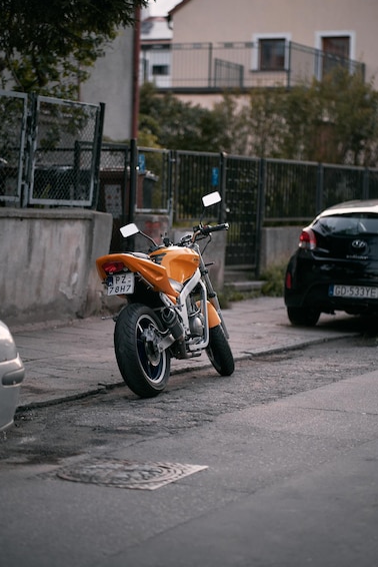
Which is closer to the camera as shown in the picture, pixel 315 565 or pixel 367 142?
pixel 315 565

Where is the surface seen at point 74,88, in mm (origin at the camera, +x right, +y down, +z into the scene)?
(-1439, -2444, 14934)

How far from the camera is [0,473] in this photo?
6.28 m

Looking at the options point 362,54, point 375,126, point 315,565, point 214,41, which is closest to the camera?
point 315,565

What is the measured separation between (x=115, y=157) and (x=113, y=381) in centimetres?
587

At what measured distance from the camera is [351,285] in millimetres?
12893

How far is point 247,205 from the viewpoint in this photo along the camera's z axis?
17846 millimetres

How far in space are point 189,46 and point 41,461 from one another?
114 feet

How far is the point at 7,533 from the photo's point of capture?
5.06 meters

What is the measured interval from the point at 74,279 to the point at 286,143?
15.3 m

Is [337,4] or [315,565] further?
[337,4]

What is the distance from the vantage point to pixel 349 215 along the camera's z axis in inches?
524

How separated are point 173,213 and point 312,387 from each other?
22.4 ft

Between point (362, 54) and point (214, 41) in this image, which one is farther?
point (214, 41)

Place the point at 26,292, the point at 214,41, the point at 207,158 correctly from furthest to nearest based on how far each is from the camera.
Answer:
the point at 214,41, the point at 207,158, the point at 26,292

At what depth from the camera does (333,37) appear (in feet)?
136

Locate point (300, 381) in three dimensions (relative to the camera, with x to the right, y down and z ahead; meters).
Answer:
(0.91, 0.80, 9.72)

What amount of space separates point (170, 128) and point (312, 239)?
19.2m

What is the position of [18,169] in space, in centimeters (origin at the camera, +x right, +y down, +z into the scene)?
(-180, -120, 1258)

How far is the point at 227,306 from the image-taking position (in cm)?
1535

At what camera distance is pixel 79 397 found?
882cm

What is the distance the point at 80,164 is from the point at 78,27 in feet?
6.16

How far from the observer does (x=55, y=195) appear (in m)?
13.1
